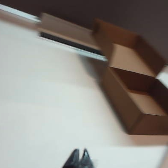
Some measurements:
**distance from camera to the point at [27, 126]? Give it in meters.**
0.329 meters

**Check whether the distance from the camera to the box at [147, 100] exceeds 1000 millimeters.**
No

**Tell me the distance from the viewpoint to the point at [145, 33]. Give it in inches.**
34.0 inches

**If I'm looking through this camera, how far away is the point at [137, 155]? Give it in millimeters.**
373 millimeters

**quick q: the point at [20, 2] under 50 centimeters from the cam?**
No

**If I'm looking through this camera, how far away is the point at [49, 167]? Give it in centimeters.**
28.5 centimeters

